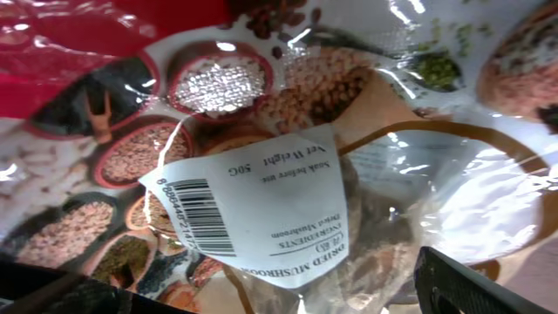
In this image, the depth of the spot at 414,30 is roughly 5cm.
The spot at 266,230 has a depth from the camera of 7cm.
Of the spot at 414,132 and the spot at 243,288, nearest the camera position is the spot at 414,132.
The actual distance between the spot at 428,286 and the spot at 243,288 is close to 6cm.
